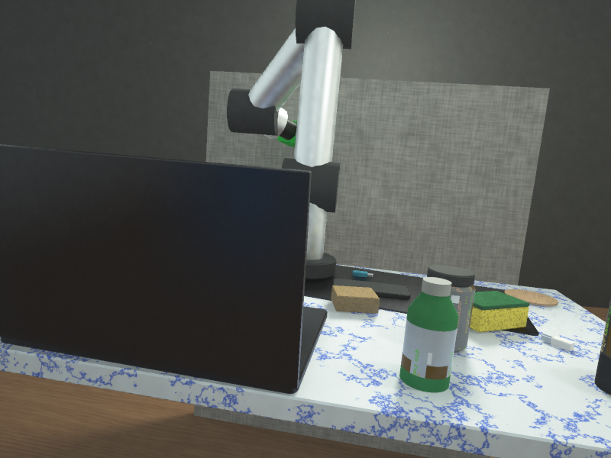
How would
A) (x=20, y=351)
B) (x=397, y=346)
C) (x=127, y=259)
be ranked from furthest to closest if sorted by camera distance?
(x=397, y=346) → (x=20, y=351) → (x=127, y=259)

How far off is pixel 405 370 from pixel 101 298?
331 millimetres

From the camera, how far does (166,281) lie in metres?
0.41

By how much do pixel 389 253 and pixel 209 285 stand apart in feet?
2.99

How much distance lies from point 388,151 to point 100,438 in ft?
4.00

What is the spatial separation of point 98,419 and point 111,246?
48.17 inches

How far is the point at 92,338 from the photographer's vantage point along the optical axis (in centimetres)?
44.5

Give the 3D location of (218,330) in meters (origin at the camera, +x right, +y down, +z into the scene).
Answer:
(-0.085, 0.099, 0.411)

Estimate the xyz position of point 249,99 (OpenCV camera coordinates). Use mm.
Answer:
(-131, -303, 978)

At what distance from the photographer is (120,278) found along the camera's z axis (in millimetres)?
417

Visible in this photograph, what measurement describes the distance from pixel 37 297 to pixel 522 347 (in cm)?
61.3

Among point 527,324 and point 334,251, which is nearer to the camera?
point 527,324

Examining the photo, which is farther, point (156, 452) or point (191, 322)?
point (156, 452)

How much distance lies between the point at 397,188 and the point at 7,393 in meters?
1.50

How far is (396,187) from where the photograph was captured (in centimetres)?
121.5

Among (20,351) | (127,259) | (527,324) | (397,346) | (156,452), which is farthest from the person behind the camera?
(156,452)

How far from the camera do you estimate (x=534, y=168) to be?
114.9cm

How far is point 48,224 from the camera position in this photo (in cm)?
41.6

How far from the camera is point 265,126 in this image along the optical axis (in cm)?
99.2

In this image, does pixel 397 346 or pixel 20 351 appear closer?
pixel 20 351

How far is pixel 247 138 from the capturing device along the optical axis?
1.27m

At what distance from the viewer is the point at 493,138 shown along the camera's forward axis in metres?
1.16

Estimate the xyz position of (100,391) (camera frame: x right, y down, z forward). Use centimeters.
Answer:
(-74.2, 59.0, 151.3)
